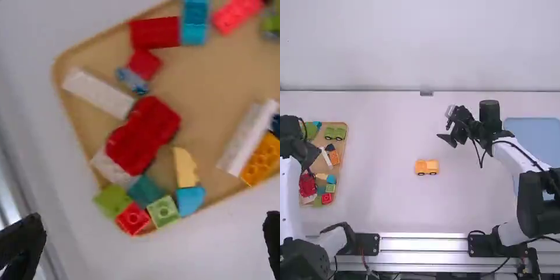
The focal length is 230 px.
Quick one: lateral offset from the jaws to the long white brick near (248, 138)? Use a full sentence.
The side-to-side move that centers the gripper on the long white brick near (248, 138) is 10.7 cm right.
What lateral correction lines the TCP up with the light blue block near (191, 200)? Use a full sentence.
Relative to the jaws, the side-to-side position of the light blue block near (191, 200) is 4.3 cm right.
Does the TCP fall short of the light blue block near (191, 200) after 30 cm along its heading? (Y/N)
N
How much farther forward along the gripper's axis is the long white brick near (248, 138) than the fingertips? Use a full sentence.
Projected onto the approach axis, the distance from the fingertips to the long white brick near (248, 138) comes to 16.3 cm.
